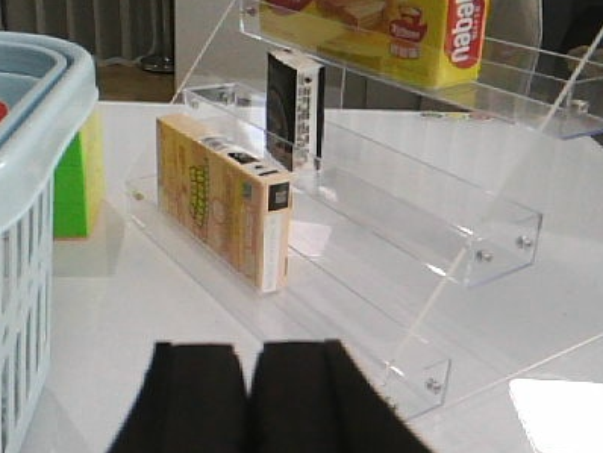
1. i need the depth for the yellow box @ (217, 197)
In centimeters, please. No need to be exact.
The yellow box @ (217, 197) appears at a camera distance of 51 centimeters.
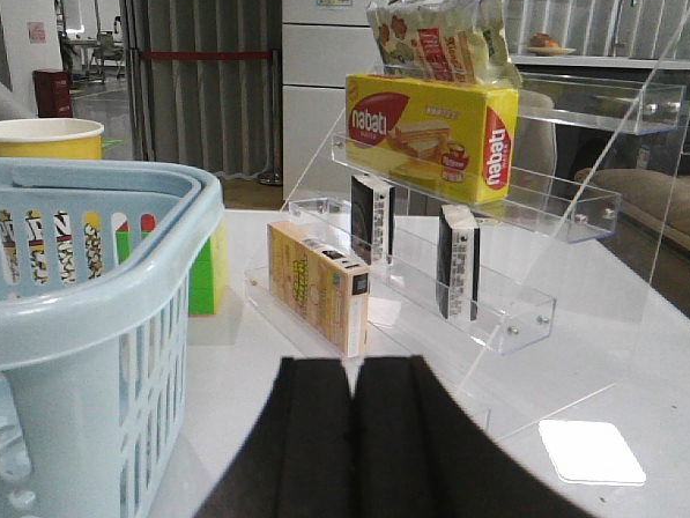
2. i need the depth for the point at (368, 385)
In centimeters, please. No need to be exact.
The point at (368, 385) appears at a camera distance of 10 centimeters.
